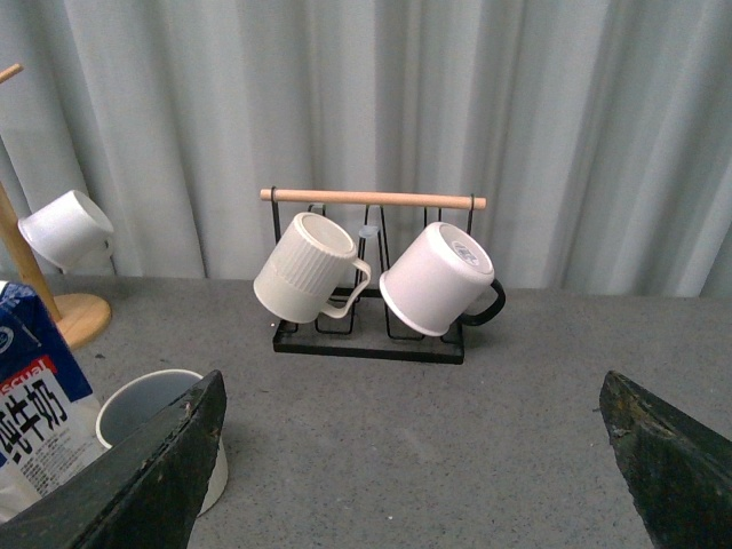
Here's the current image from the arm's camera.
What's the camera's distance to the spot at pixel 388,22? 52.5 cm.
Which is nearest the camera out of the spot at pixel 217,467 and the spot at pixel 599,134? The spot at pixel 217,467.
I want to know how far the spot at pixel 570,399 is from the camera. 47.9 cm.
How far away from the viewer does the spot at pixel 13,450 sit? 27.1 cm.
Based on this photo, what's the distance between the spot at pixel 599,134 and the spot at pixel 593,461? 41.7 cm.
